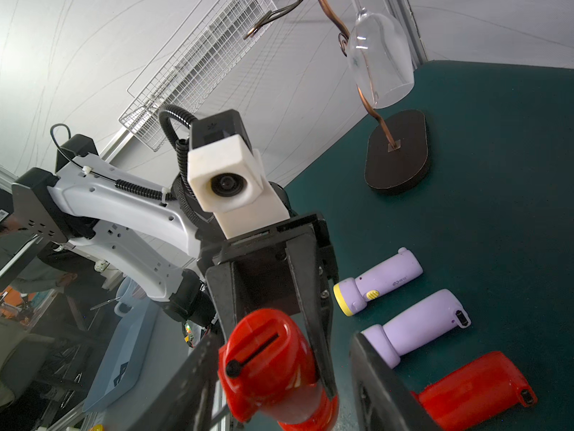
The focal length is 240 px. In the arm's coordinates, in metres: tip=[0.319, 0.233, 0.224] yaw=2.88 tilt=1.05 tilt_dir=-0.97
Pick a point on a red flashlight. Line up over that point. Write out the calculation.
Red flashlight: at (487, 387)
Spot straight below the gripper: (302, 341)
Error right in the picture ~ 0.009 m
Error up in the picture ~ -0.075 m
Picture right, in the arm's axes = (cos(yaw), sin(yaw)) = (cos(2.88), sin(2.88)) = (-0.966, 0.259)
Picture up, in the arm's axes = (-sin(yaw), cos(yaw)) = (-0.259, -0.966)
Move = error right * picture right + error up * picture up = 0.009 * (-0.966, 0.259) + (-0.075) * (-0.259, -0.966) = (0.011, 0.075) m
Target = tip + move = (0.319, 0.233) + (0.011, 0.075) = (0.330, 0.308) m
Distance to move = sqrt(0.011**2 + 0.075**2) = 0.076 m
Lined up before moving (within 0.02 m)? 0.076 >= 0.02, so no
